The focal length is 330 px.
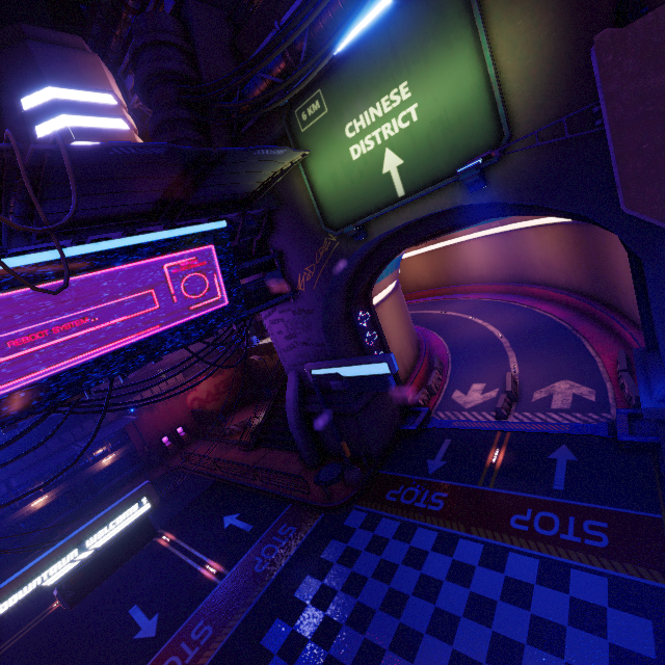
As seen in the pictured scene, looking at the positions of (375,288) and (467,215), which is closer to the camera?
(467,215)

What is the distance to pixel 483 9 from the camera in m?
9.59

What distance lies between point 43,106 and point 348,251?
36.7 meters

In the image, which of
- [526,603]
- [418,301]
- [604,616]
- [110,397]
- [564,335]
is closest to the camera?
[604,616]

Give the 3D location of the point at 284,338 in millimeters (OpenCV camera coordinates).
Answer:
(-3002, 355, 20656)

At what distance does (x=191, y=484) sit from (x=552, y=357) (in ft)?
93.1

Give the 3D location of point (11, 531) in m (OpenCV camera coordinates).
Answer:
(-24.13, 14.98, 25.03)

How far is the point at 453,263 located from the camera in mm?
50719

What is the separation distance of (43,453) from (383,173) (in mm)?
32628

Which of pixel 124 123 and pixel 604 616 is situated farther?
pixel 124 123

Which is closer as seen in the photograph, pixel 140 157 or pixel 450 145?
pixel 140 157

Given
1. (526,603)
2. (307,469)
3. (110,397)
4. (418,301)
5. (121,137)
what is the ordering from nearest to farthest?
1. (526,603)
2. (110,397)
3. (307,469)
4. (121,137)
5. (418,301)

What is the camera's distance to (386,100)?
11438 mm

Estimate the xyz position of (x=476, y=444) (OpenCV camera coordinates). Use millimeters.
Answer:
(7791, 6047, 18000)

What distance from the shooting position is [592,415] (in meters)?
16.8

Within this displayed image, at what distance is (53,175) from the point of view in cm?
752

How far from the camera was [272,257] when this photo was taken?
1739 cm

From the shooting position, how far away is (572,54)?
29.2 feet

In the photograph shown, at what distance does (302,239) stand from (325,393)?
9176 mm

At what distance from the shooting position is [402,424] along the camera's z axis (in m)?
22.1

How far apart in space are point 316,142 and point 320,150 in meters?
0.33

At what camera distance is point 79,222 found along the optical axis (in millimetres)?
10062

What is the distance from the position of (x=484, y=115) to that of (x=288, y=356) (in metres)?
15.6
